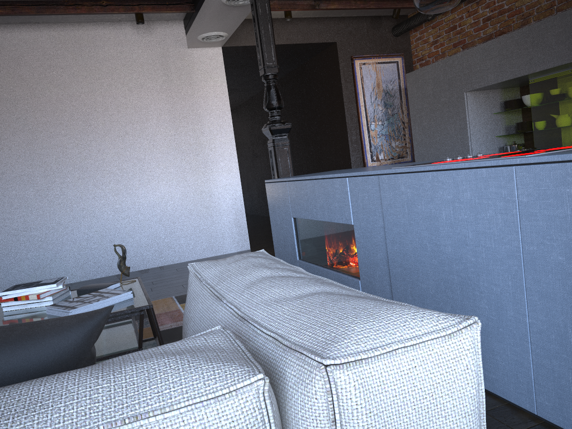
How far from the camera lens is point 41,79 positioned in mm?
5154

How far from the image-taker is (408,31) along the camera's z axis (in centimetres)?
667

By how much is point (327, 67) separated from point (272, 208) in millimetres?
3566

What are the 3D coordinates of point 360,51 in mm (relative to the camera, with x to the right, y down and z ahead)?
(960, -2154, 6425)

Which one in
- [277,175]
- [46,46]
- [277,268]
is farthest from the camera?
[46,46]

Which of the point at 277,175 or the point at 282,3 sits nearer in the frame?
the point at 277,175

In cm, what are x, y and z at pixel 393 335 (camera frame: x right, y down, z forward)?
(15, 17, 69)

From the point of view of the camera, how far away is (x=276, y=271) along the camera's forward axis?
4.01ft

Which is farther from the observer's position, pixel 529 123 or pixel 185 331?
pixel 529 123

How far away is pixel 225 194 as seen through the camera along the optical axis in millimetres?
5888

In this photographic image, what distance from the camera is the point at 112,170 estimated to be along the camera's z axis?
5.43 metres

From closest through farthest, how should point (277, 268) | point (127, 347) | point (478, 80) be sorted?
point (277, 268)
point (127, 347)
point (478, 80)

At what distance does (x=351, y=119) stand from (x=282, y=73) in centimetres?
200

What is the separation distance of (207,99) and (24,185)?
216cm

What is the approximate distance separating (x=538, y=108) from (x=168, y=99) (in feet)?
12.5

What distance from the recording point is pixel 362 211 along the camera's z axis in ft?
8.08

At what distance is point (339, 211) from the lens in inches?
106

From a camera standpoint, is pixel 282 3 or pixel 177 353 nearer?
pixel 177 353

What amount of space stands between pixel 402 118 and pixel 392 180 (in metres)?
4.75

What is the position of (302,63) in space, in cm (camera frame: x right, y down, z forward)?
(24, -228, 733)

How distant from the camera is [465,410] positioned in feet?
2.28

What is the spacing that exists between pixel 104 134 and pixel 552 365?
196 inches

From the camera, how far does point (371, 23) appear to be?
6.46m
